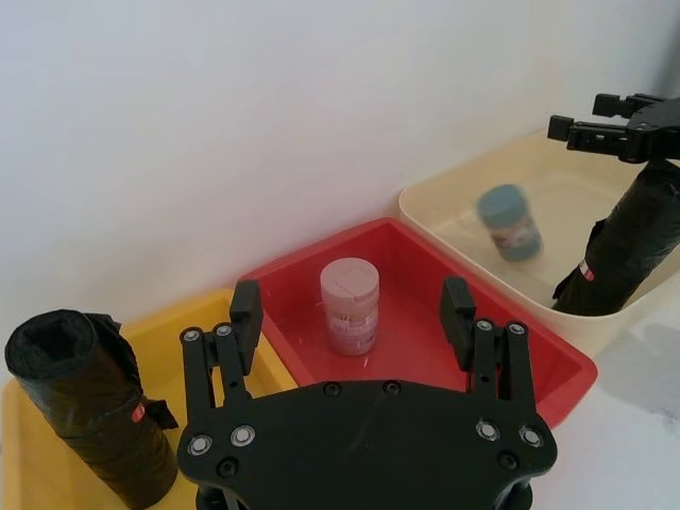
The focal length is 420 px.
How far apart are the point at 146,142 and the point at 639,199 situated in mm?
357

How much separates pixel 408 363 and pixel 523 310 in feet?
0.37

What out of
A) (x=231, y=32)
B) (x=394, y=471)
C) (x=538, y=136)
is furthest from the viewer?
(x=538, y=136)

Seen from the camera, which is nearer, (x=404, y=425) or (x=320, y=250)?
(x=404, y=425)

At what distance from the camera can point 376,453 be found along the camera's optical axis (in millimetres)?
97

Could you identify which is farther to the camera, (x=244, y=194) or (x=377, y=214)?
(x=377, y=214)

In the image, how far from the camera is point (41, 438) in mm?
297

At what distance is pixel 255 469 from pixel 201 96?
0.27m

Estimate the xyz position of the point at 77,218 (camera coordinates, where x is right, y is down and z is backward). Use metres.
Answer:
(-0.180, -0.026, -0.285)

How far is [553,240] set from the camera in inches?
20.74

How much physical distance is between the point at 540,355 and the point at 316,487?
28.6 cm

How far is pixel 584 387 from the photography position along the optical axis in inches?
11.29

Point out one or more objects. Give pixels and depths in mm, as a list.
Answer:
- slimmer black roll (96, 403): 218 mm
- garbage bag (628, 245): 320 mm
- teal jar (510, 223): 444 mm

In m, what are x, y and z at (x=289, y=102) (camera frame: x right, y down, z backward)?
(-0.041, -0.127, -0.344)

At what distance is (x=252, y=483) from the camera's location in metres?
0.09

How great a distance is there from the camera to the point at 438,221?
0.54 meters

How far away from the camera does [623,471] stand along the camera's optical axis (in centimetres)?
31.4

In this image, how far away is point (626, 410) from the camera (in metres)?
0.35
